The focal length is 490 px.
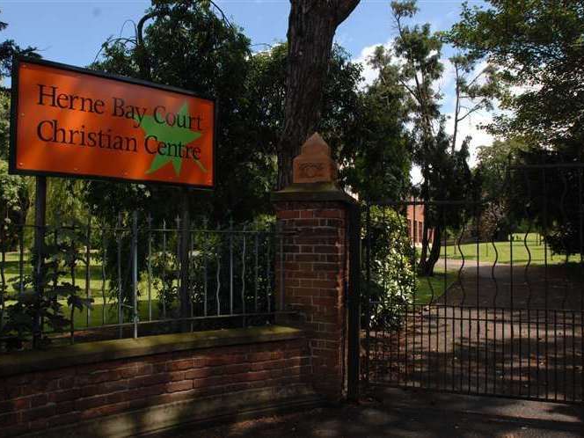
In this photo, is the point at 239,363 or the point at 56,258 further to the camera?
the point at 239,363

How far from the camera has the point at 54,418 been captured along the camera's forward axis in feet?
11.0

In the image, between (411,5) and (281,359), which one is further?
(411,5)

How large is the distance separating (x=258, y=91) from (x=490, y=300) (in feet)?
29.9

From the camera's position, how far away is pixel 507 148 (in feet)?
168

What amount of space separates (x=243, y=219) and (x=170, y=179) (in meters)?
5.63

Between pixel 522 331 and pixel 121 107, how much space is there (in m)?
8.46

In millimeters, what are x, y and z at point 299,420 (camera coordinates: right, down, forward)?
(66, 1778, 4345)

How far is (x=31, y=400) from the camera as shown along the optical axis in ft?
10.7

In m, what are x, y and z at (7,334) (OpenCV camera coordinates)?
(-1.97, 0.80, 3.40)

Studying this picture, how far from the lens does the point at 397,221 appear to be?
8992 mm

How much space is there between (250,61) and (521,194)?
5.66 metres

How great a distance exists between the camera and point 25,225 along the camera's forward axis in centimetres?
335

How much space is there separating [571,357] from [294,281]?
16.2 feet

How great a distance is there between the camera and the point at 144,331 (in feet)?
22.3

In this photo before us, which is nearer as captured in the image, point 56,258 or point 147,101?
point 56,258

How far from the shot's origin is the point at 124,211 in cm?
872

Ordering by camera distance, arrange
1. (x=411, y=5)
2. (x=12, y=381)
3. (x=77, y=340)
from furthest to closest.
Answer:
(x=411, y=5)
(x=77, y=340)
(x=12, y=381)

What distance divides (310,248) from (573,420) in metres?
2.81

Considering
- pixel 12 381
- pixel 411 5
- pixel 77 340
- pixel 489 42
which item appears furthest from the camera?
pixel 411 5

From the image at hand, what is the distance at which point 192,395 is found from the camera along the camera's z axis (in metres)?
4.05

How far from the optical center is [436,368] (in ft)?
19.1

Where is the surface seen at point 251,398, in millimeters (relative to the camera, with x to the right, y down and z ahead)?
(-353, 1584, 4340)
